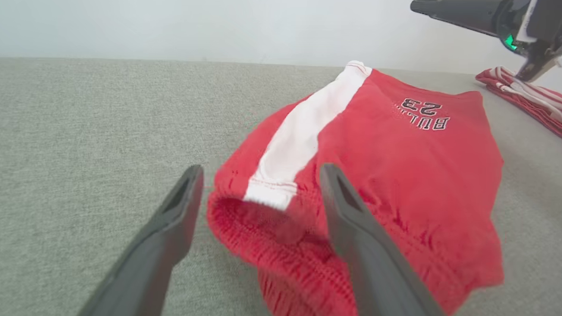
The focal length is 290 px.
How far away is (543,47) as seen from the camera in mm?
217

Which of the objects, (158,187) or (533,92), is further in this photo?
(533,92)

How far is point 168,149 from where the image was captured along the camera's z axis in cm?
19.1

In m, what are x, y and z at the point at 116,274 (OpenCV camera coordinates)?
(-0.037, 0.027, 0.061)

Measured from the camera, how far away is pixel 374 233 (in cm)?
7.7

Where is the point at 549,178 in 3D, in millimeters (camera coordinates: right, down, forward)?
(275, 21, 304)

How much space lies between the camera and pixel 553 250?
0.735 ft

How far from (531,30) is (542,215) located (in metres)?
0.153

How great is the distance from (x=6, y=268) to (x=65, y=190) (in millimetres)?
47

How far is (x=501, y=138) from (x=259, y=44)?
0.379m

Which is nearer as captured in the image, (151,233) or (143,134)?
(151,233)

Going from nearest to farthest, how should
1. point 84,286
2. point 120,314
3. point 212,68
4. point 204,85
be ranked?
point 120,314 < point 84,286 < point 204,85 < point 212,68

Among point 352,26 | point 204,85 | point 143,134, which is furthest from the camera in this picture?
point 352,26

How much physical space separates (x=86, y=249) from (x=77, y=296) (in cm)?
2.3

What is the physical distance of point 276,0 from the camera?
0.470m

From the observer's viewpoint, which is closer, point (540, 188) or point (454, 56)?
point (540, 188)

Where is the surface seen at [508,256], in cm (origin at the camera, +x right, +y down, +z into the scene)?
(15.7, 6.8, 20.4)

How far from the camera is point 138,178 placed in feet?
0.549

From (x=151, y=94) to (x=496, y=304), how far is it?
0.938 ft

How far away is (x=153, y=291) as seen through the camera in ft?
0.212

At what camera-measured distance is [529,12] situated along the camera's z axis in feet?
0.703

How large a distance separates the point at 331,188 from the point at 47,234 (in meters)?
0.139

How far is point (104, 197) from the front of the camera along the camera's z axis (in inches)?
5.98
